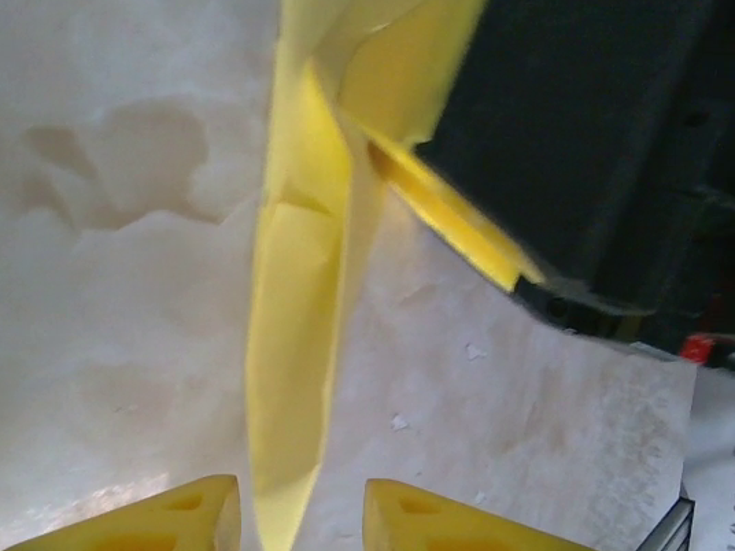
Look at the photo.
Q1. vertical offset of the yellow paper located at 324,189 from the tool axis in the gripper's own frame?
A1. Move the gripper 3.4 centimeters up.

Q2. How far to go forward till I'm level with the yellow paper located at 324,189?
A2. I'd say 8.5 centimeters.

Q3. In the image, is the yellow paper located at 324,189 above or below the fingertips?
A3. The yellow paper located at 324,189 appears above the fingertips in the image.

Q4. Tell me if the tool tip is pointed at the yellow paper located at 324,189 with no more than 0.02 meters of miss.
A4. No

